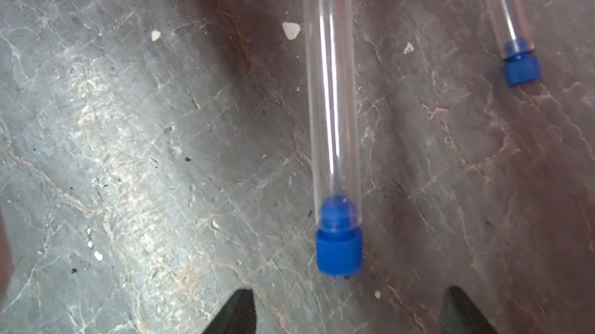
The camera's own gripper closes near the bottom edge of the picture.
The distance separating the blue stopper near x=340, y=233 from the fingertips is 2.3 cm.
